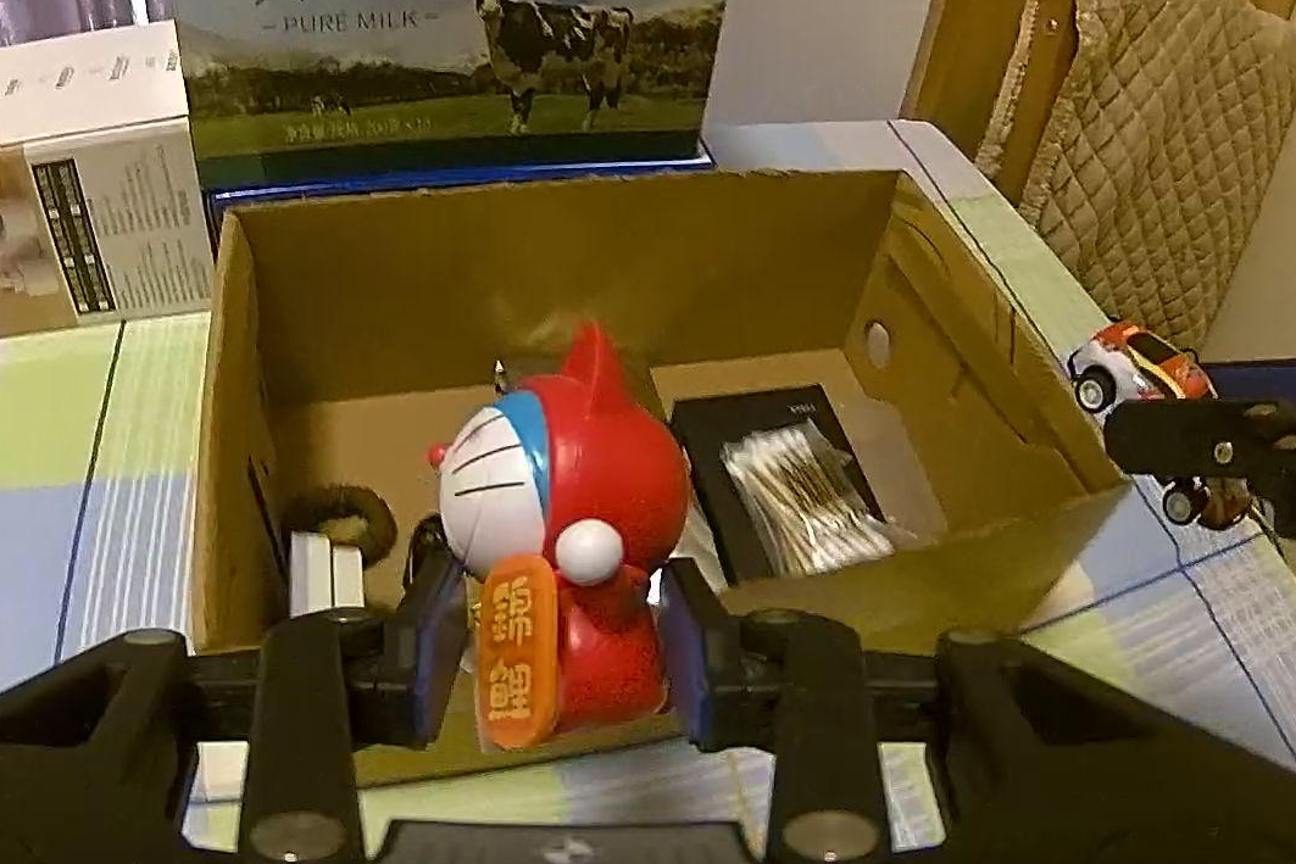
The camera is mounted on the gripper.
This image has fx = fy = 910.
Suppose a bug flipped the camera feed horizontally. Would the figurine at column 561, row 488 then show up to the left or right of the toy car at column 1123, row 367?
(A) left
(B) right
(B) right
If a crop box centered on the figurine at column 561, row 488 were slid until it was centered on the toy car at column 1123, row 367, would it slide right or left?
(A) right
(B) left
(A) right
